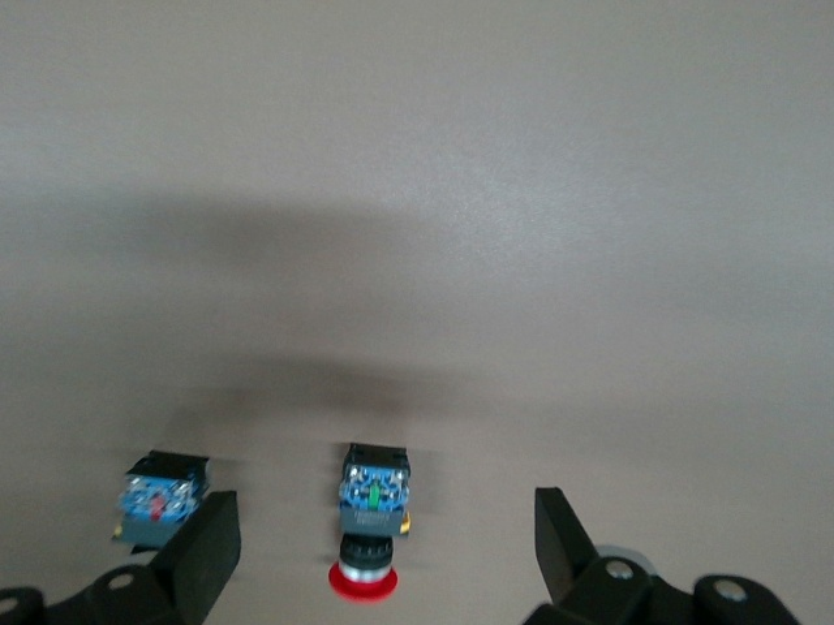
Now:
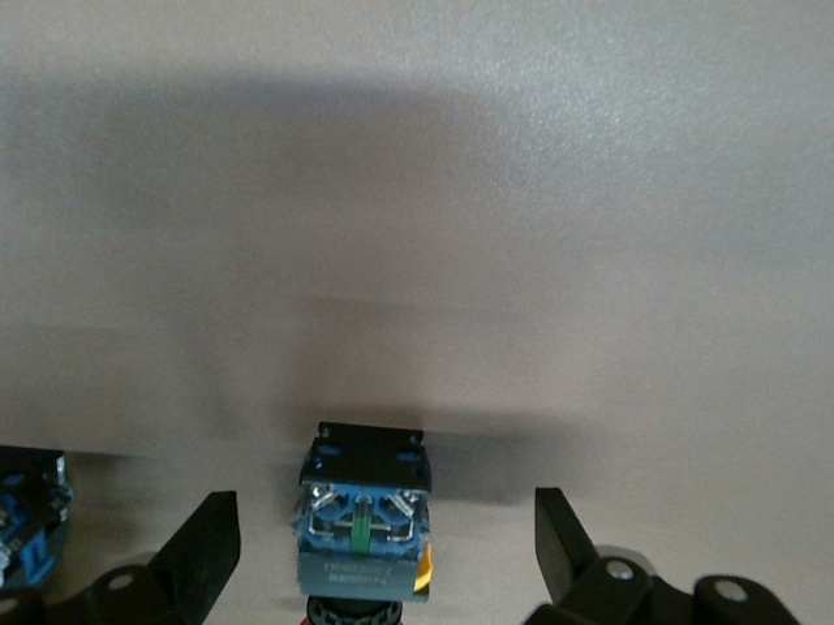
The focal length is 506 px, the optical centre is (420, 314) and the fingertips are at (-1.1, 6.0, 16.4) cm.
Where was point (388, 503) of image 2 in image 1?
[388, 479]
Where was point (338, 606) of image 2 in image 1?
[360, 540]
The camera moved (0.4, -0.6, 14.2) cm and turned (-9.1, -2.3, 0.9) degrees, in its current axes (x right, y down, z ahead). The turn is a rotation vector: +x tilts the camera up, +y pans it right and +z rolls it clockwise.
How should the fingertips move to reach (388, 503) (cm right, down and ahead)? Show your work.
Same point in image 1: (388, 479)
Lens distortion: small
With the camera's turn undone = (388, 479) rotated by (9.1, 2.3, -0.9) degrees = (411, 394)
Disparity in y = 394 - 503 = -109 px
Pixels from centre = 394 - 314 = 80 px
Depth = (focal length * move down - pixels from centre * move ahead) / disparity = (506 * (-0.6) - 80 * 14.2) / (-109) = (-303.6 - 1136) / (-109) = -1439.6 / (-109) = 13.2 cm
Right of the camera = (x - centre x) * depth / focal length = (388 - 420) * 13.2 / 506 = -0.8 cm
Down from the camera = (y - centre y) * depth / focal length = (503 - 314) * 13.2 / 506 = 4.9 cm
From the fingertips = (right, down, depth) - fingertips = (-0.8, 4.9, 13.2) - (-1.1, 6.0, 16.4) = (0.3, -1.1, -3.2) cm
Between the fingers? maybe
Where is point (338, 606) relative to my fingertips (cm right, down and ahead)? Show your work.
Same point in image 1: (360, 540)
Lens distortion: small
With the camera's turn undone = (360, 540) rotated by (9.1, 2.3, -0.9) degrees = (386, 449)
Disparity in y = 449 - 606 = -157 px
Pixels from centre = 449 - 314 = 135 px
Depth = (focal length * move down - pixels from centre * move ahead) / disparity = (506 * (-0.6) - 135 * 14.2) / (-157) = (-303.6 - 1917) / (-157) = -2220.6 / (-157) = 14.1 cm
Right of the camera = (x - centre x) * depth / focal length = (338 - 420) * 14.1 / 506 = -2.3 cm
Down from the camera = (y - centre y) * depth / focal length = (606 - 314) * 14.1 / 506 = 8.1 cm
From the fingertips = (right, down, depth) - fingertips = (-2.3, 8.1, 14.1) - (-1.1, 6.0, 16.4) = (-1.2, 2.1, -2.3) cm
Between the fingers? no
